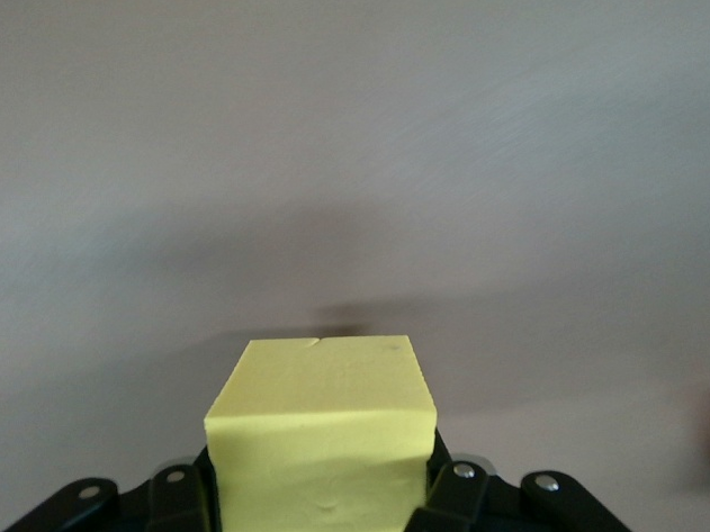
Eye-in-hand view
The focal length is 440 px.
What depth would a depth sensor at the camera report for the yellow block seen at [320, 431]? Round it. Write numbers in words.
five inches
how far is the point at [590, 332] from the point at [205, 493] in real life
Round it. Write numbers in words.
seven inches
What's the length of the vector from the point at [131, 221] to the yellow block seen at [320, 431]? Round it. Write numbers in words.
six inches
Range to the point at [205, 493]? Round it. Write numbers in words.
four inches
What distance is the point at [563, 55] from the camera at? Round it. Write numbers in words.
eight inches
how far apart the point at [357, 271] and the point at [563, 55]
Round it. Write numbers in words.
five inches
